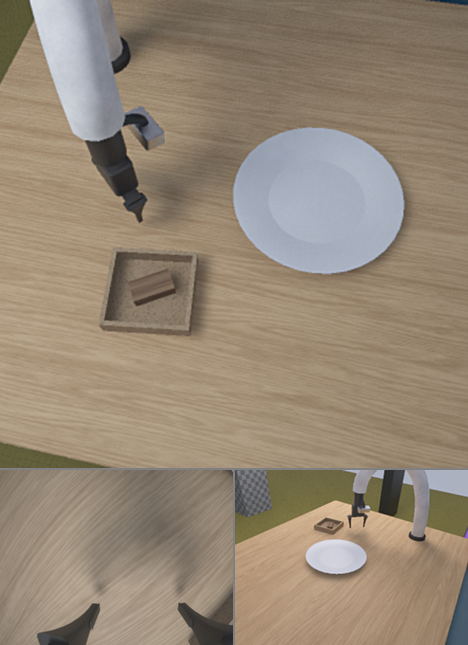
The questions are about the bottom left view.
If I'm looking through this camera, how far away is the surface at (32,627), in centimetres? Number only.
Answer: 15.7
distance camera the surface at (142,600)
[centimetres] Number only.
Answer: 13.5
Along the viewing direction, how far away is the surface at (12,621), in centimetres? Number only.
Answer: 16.1
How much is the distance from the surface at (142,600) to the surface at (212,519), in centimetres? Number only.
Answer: 11.0
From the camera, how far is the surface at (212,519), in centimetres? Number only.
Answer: 11.8
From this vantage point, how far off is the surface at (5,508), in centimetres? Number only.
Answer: 14.1
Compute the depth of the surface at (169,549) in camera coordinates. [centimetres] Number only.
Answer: 12.6
